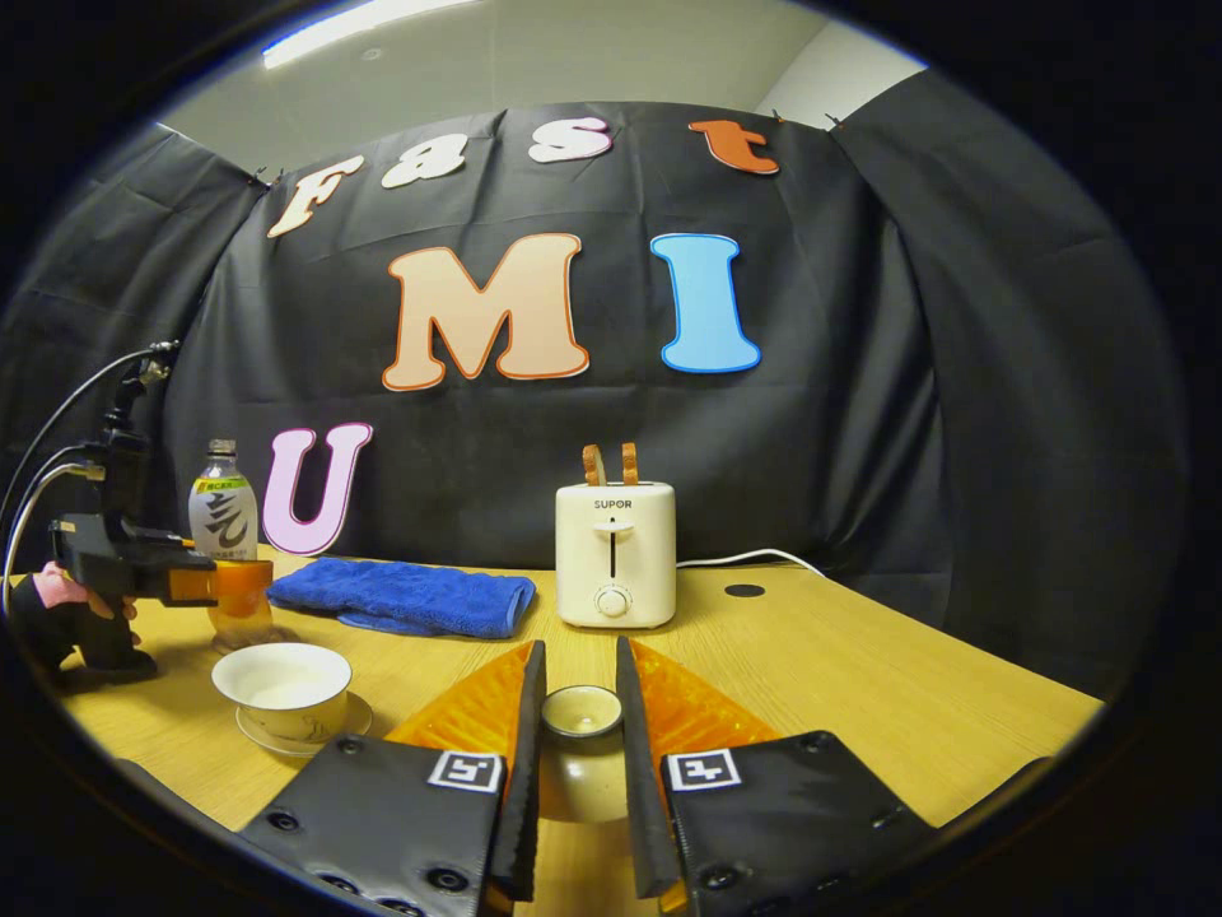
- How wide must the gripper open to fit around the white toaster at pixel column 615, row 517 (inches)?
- 5.0in
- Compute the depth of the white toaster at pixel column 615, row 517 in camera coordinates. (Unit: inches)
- 16.2in
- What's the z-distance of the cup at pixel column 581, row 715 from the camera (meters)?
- 0.108m
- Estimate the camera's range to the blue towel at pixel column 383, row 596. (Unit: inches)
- 16.7in
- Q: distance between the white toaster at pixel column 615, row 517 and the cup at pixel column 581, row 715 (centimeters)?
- 30.7cm
